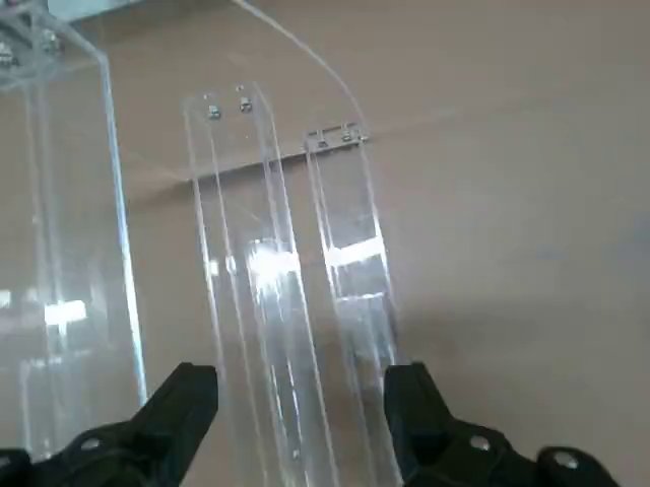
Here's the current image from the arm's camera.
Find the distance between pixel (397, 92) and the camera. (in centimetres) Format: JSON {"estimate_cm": 31.7}
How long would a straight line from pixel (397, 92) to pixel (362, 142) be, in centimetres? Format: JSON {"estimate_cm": 5.0}
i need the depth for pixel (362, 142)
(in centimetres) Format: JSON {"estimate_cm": 31.7}
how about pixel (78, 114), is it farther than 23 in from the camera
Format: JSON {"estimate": false}
